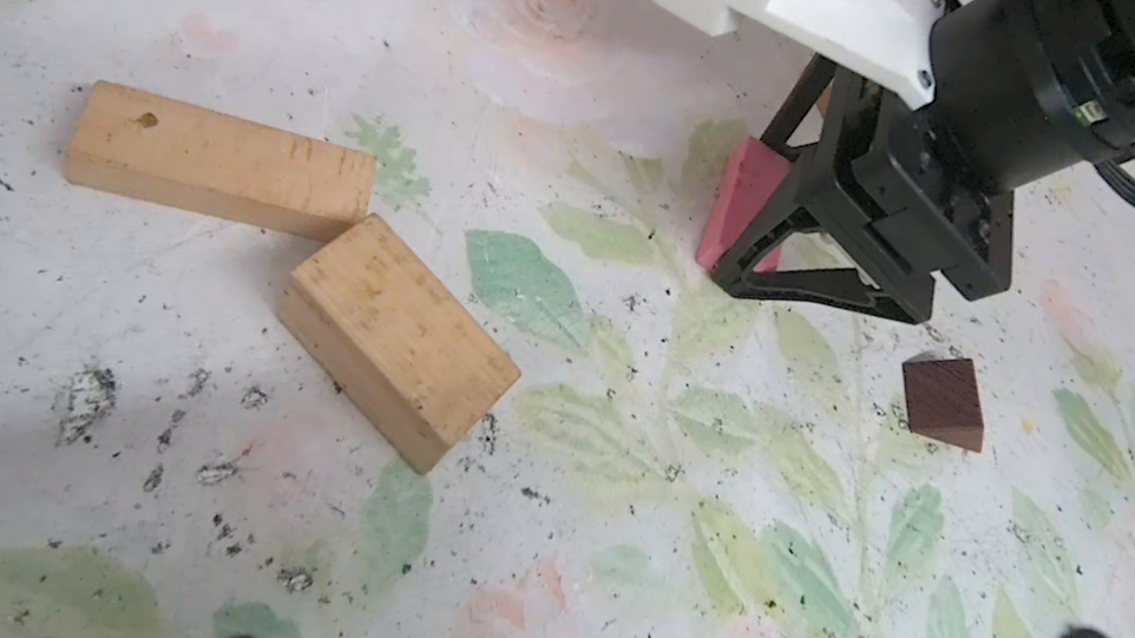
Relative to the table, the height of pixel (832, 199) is 79 mm.
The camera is 232 mm above the table.
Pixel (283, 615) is 0 mm above the table.
